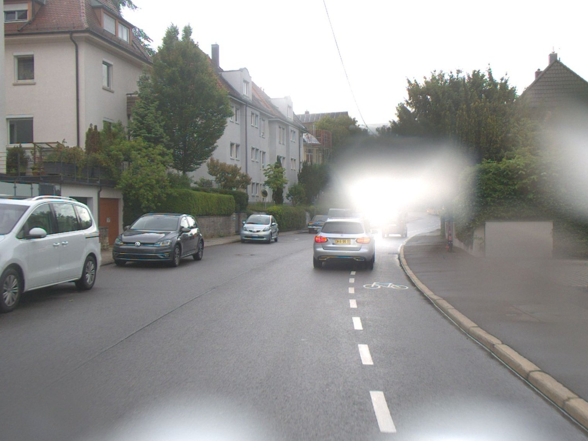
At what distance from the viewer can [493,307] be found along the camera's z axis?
9590mm

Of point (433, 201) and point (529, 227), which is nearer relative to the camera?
point (529, 227)

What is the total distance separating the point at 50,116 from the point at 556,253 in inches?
978

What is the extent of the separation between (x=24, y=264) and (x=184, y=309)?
97.5 inches

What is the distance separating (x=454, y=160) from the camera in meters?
28.3

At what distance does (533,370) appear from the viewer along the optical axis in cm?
592

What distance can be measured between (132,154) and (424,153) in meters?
14.1

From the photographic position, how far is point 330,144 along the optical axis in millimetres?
78643

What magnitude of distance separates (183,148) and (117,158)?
6.79 m

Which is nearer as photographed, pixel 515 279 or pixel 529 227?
pixel 515 279

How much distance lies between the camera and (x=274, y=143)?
60494mm

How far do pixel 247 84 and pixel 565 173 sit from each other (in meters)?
36.3

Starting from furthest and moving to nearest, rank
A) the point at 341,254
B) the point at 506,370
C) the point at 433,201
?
the point at 433,201, the point at 341,254, the point at 506,370

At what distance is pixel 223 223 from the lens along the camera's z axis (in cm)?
3744

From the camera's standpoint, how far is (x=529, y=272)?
48.1ft

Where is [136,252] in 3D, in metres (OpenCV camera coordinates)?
(-4.27, 0.82, 17.12)

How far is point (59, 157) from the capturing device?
25.8 metres

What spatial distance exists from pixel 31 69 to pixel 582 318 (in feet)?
116

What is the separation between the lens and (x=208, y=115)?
3461 cm

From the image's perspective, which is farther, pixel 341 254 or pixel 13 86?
pixel 13 86

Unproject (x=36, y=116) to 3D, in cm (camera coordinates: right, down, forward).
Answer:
(-1308, -507, 3216)

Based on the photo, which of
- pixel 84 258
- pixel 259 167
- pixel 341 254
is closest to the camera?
pixel 84 258

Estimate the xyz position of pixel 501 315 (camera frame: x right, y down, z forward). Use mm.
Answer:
(3007, 1308, 8865)
